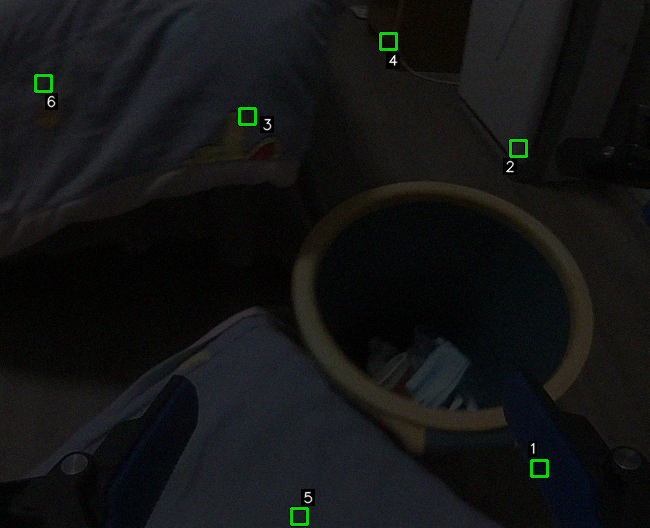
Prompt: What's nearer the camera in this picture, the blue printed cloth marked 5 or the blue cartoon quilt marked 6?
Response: Depth-wise, of the blue printed cloth marked 5 and the blue cartoon quilt marked 6, the nearer is the blue printed cloth.

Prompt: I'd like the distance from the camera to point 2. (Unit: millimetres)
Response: The picture puts point 2 at a depth of 802 mm.

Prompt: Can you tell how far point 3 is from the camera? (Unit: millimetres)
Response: The range from the camera to point 3 is 285 mm.

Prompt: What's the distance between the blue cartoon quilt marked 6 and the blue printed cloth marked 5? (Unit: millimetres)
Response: The Euclidean distance from the blue cartoon quilt marked 6 to the blue printed cloth marked 5 measures 468 mm.

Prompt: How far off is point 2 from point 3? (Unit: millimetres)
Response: The straight-line distance between point 3 and point 2 is 726 mm.

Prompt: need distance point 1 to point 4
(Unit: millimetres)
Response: The direct distance between point 1 and point 4 works out to 1471 mm.

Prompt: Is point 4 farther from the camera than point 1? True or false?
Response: true

